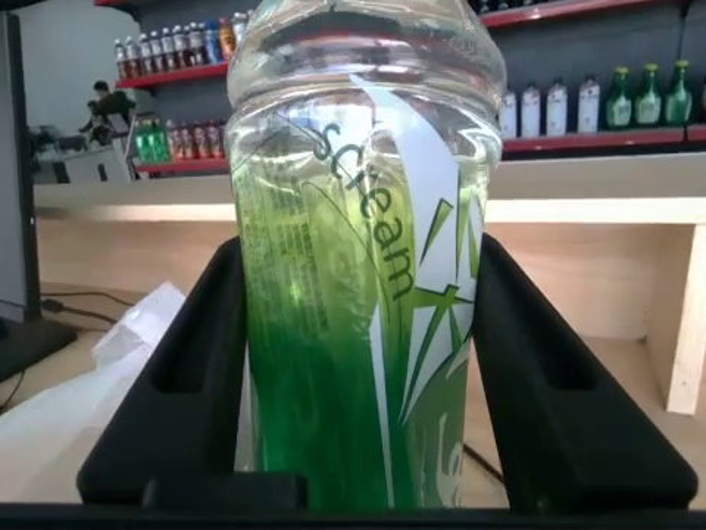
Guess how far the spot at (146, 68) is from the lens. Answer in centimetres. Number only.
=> 203.6
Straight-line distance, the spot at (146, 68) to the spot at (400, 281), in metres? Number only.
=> 2.301
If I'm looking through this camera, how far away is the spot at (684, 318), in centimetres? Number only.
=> 38.7
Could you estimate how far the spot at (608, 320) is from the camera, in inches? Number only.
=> 18.5
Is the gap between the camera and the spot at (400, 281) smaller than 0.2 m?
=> Yes
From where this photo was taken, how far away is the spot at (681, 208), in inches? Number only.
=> 13.4
